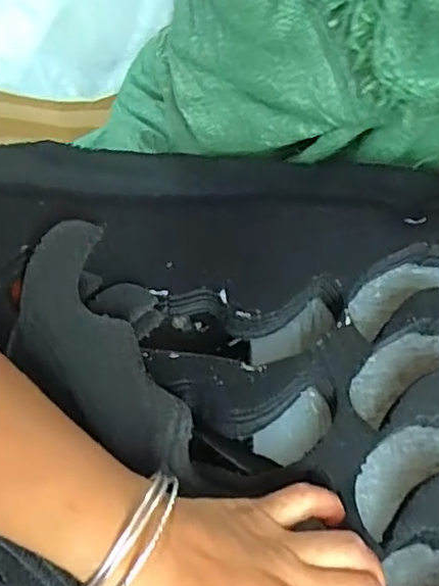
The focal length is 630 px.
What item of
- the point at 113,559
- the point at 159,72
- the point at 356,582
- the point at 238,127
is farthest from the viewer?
the point at 159,72

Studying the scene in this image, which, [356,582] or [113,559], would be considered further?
[356,582]

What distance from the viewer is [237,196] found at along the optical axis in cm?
44.2

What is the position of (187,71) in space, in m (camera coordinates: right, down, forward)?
(-0.026, -0.175, 0.496)

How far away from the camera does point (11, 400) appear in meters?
0.303

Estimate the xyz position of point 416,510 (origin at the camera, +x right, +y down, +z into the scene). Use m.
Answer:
(0.106, 0.118, 0.346)

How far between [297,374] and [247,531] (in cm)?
10.2

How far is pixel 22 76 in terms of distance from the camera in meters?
1.022

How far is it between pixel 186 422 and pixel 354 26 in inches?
10.13

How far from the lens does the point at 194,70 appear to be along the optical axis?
1.618 ft

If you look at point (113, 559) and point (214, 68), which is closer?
point (113, 559)

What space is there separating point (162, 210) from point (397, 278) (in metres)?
0.168

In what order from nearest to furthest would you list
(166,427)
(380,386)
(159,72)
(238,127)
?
(166,427) < (380,386) < (238,127) < (159,72)

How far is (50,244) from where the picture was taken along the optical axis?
39.1 centimetres

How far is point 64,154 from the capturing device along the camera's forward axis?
18.25 inches

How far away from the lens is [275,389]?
0.373 metres

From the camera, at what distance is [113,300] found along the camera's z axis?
40.7 cm

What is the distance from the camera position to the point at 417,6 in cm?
36.3

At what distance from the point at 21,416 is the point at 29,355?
0.259ft

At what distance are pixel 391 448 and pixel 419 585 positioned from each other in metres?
0.075

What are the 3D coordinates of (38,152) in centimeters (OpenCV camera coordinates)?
(-13.6, -10.5, 46.7)

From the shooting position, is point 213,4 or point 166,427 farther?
point 213,4

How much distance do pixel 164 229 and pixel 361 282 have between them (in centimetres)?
13.8
